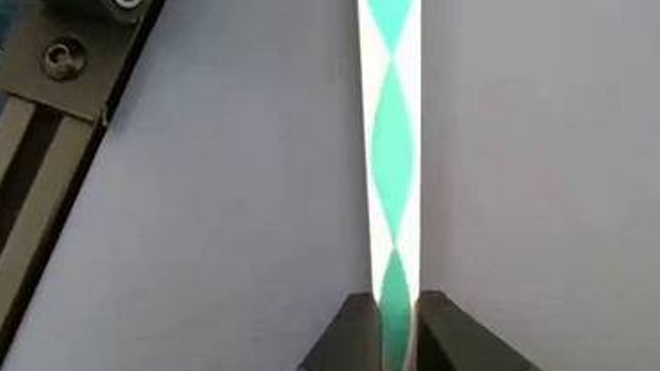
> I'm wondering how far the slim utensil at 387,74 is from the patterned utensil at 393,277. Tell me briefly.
4.2 centimeters
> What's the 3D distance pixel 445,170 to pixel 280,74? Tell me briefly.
Around 4.0 centimeters.
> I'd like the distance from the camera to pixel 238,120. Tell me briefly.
Looks like 12.4 centimeters.
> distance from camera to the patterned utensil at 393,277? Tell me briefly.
Depth: 11.4 centimeters.
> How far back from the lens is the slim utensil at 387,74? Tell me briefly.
12.3 centimeters from the camera.
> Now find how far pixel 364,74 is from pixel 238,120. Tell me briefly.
Close to 2.8 centimeters.
